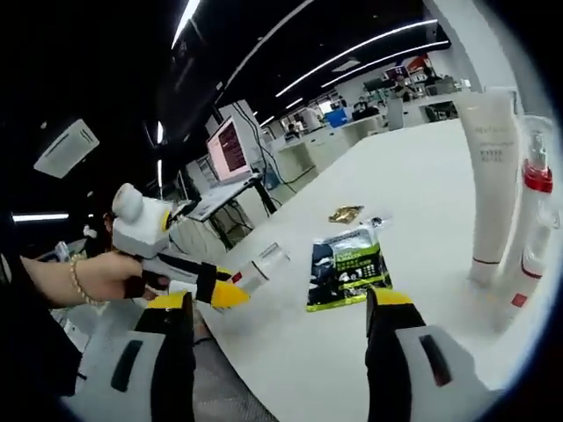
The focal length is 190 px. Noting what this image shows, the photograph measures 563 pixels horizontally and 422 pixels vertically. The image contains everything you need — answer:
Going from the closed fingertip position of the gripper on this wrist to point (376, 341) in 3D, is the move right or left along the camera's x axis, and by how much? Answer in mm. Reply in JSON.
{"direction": "right", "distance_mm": 34}

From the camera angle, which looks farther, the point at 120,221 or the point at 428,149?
the point at 428,149

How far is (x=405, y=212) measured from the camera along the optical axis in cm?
28.5

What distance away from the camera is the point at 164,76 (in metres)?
0.56

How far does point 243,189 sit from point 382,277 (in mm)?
523

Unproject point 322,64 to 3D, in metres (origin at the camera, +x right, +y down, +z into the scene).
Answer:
(1.189, -4.029, 3.817)

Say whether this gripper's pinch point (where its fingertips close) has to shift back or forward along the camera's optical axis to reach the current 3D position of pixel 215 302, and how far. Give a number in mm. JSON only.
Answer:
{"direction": "forward", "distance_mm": 62}

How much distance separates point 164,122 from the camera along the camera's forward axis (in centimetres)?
78.2

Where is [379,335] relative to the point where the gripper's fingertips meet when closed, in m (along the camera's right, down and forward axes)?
(0.035, 0.002, -0.065)

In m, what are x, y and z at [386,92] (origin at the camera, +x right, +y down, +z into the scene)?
(3.111, -3.440, 3.892)

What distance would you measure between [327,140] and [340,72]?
4.13 meters

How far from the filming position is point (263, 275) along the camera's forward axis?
0.741 ft

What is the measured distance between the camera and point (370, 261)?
0.787 ft

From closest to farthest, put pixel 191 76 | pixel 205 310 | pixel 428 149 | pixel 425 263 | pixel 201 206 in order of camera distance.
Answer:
pixel 425 263 → pixel 205 310 → pixel 428 149 → pixel 191 76 → pixel 201 206

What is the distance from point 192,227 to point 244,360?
1.73 metres

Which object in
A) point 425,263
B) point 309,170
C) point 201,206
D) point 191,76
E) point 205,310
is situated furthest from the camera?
point 309,170

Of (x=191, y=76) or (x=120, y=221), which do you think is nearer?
(x=120, y=221)

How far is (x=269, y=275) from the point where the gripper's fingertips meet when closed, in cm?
10.9

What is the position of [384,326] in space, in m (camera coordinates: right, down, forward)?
(0.049, 0.054, 0.064)

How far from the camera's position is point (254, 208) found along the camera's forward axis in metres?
2.13

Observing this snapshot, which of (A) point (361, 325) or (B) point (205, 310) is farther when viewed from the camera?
(B) point (205, 310)

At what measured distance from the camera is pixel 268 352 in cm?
18.8

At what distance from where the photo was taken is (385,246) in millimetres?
250

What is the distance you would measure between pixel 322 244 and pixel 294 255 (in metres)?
0.06

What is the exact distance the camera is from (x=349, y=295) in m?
0.21

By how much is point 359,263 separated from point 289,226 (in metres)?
0.26

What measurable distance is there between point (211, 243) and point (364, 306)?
1818mm
